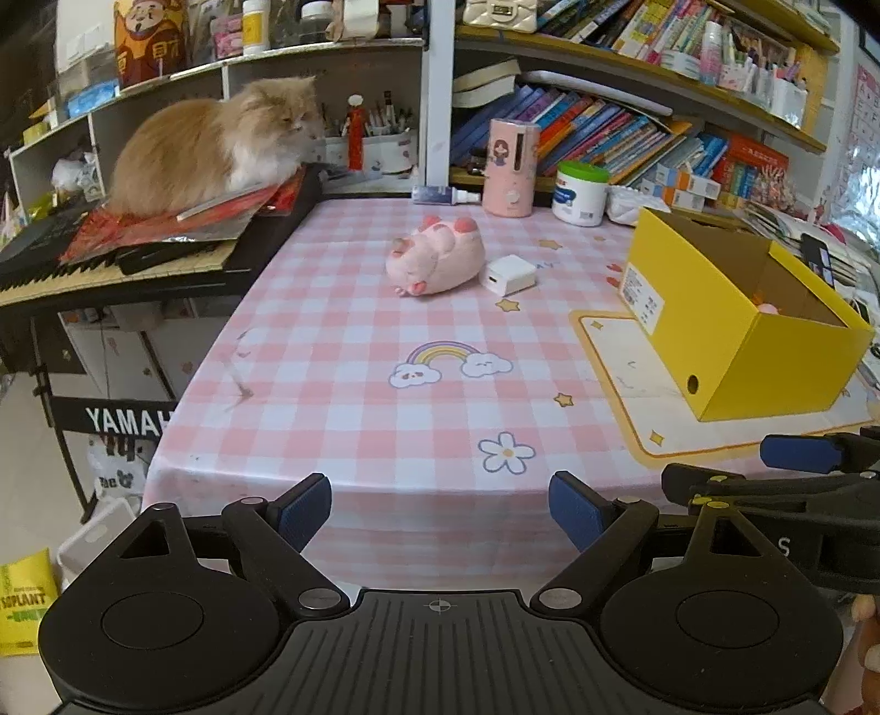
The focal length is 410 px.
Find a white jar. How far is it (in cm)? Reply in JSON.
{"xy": [581, 190], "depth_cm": 59.5}
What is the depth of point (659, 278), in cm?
37.0
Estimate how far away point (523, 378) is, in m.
0.344
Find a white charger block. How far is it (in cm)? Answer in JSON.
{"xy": [508, 275], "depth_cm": 42.7}
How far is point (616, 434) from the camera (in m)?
0.299
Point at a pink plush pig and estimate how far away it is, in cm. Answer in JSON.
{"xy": [437, 256], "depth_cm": 39.9}
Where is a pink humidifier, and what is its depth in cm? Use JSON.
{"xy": [510, 165], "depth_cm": 57.9}
